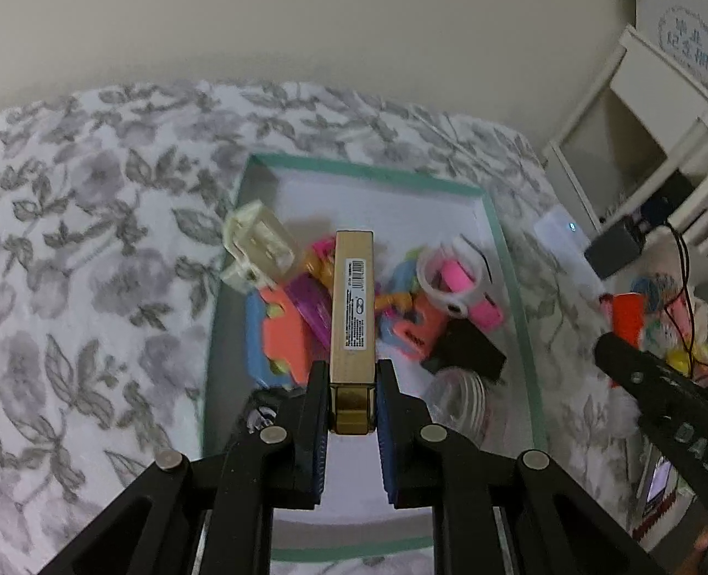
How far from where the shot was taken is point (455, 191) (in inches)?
12.24

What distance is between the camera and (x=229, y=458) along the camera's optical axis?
65 mm

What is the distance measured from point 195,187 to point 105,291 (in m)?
0.121

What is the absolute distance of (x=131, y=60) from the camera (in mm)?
310

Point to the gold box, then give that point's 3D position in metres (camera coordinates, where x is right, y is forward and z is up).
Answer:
(352, 313), at (-0.001, 0.119, -0.009)

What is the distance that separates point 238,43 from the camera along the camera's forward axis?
13.04 inches

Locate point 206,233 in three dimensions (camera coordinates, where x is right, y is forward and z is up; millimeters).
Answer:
(-118, 251, 43)

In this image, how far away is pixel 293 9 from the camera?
302 mm

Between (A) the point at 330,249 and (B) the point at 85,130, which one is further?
(B) the point at 85,130

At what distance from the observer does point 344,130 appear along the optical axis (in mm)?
346

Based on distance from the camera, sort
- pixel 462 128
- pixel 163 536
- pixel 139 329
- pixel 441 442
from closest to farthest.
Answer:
pixel 163 536 < pixel 441 442 < pixel 139 329 < pixel 462 128

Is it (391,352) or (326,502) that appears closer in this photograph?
(326,502)

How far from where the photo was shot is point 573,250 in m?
0.316

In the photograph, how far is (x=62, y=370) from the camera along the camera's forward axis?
0.171m

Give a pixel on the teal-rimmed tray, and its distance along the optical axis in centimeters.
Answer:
(504, 261), 27.8 centimeters

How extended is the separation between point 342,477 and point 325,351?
3.29 inches

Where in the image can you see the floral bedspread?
(47, 236)

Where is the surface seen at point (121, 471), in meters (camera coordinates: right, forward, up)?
(-0.149, 0.156, -0.120)

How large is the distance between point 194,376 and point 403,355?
0.477 feet

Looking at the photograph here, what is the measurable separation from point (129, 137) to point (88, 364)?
0.806 feet
